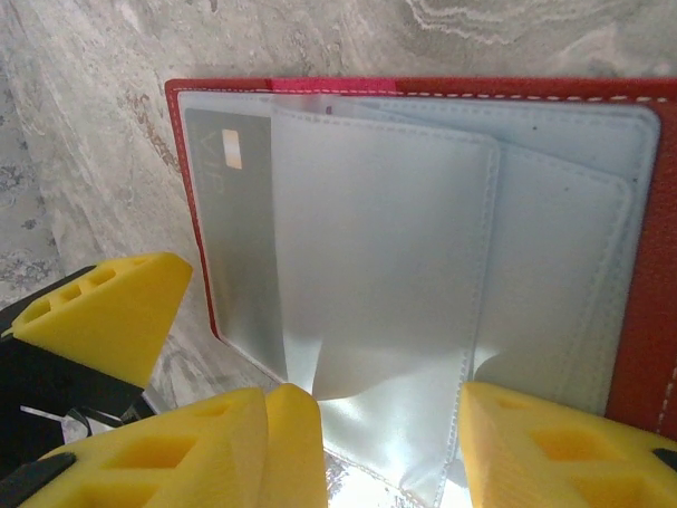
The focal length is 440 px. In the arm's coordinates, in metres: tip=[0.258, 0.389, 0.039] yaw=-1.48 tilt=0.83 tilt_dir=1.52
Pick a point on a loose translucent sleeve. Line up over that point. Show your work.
Loose translucent sleeve: at (386, 274)
Spot straight below the gripper: (414, 371)
Gap right in the picture ~ -0.008 m
Gap up in the picture ~ 0.023 m
Picture right, in the arm's axes = (cos(yaw), sin(yaw)) = (cos(-1.48), sin(-1.48)) = (0.091, -0.996)
Picture up, in the arm's axes = (-sin(yaw), cos(yaw)) = (0.996, 0.091)
Move = gap right * picture right + gap up * picture up = -0.008 * (0.091, -0.996) + 0.023 * (0.996, 0.091) = (0.022, 0.010) m
Target = tip + move = (0.258, 0.389) + (0.022, 0.010) = (0.280, 0.399) m
Distance to move = sqrt(0.022**2 + 0.010**2) = 0.024 m
Lined up before the move (within 0.02 m)? 0.024 >= 0.02, so no
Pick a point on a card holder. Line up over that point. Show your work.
Card holder: at (669, 252)
Spot straight below the gripper: (414, 371)
Gap right in the picture ~ 0.044 m
Gap up in the picture ~ 0.041 m
Picture right, in the arm's axes = (cos(yaw), sin(yaw)) = (cos(-1.48), sin(-1.48)) = (0.091, -0.996)
Picture up, in the arm's axes = (-sin(yaw), cos(yaw)) = (0.996, 0.091)
Move = gap right * picture right + gap up * picture up = 0.044 * (0.091, -0.996) + 0.041 * (0.996, 0.091) = (0.045, -0.040) m
Target = tip + move = (0.258, 0.389) + (0.045, -0.040) = (0.303, 0.349) m
Distance to move = sqrt(0.045**2 + (-0.040)**2) = 0.060 m
Lined up before the move (within 0.02 m)? 0.060 >= 0.02, so no
